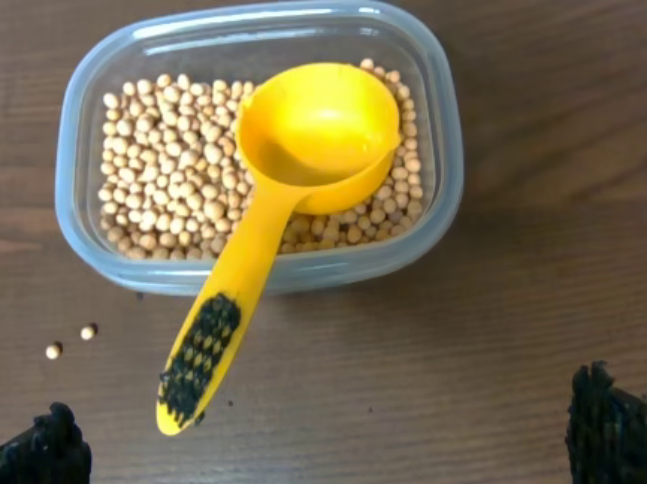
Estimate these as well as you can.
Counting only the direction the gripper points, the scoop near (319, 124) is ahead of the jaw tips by 15 cm.
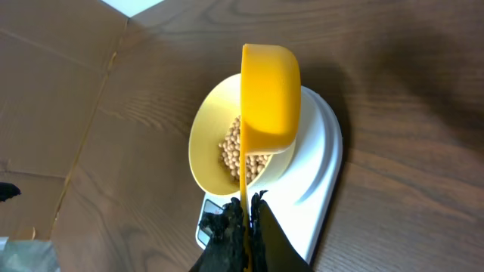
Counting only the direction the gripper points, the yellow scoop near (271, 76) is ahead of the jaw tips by 4 cm.
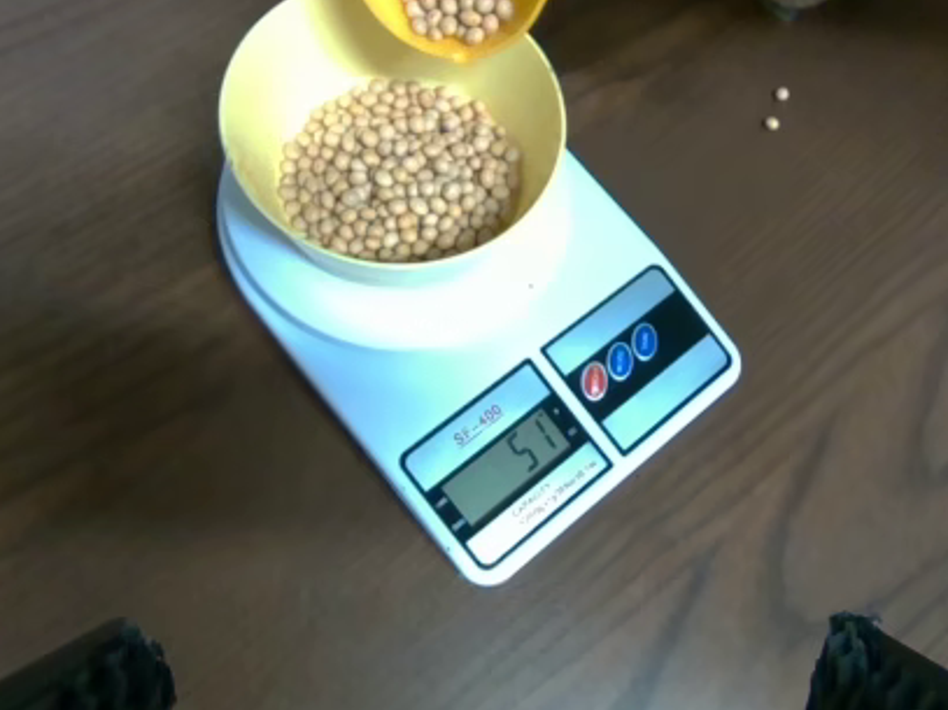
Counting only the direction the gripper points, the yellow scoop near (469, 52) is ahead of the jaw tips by 22 cm.
